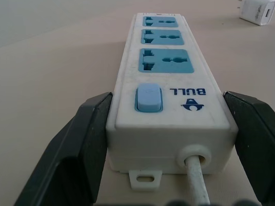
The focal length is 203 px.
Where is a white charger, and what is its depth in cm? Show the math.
Pixel: (258, 8)
Endpoints: (241, 4), (273, 14)
Size in the image = √((273 - 241)² + (14 - 4)²) = 34 px
Actual size ≈ 5.0 cm
Distance from the camera = focal length · actual size / size in the image = 203 · 5.0 / 34 = 29.9 cm
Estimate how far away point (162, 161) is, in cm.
9.4
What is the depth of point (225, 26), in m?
0.317
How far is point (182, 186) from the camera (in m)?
0.101
